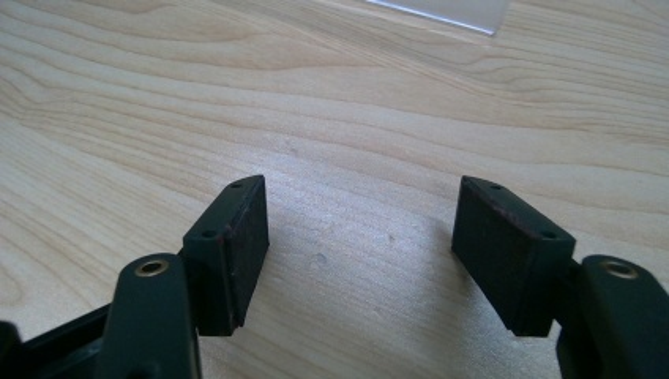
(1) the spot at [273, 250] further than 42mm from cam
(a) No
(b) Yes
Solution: (b) Yes
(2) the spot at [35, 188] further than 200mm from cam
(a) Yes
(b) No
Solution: (b) No
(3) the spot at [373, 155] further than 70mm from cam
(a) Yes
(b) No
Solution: (a) Yes
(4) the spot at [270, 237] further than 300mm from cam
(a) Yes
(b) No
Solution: (b) No
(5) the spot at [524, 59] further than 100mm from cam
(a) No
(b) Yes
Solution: (b) Yes
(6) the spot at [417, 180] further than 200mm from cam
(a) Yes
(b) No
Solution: (b) No
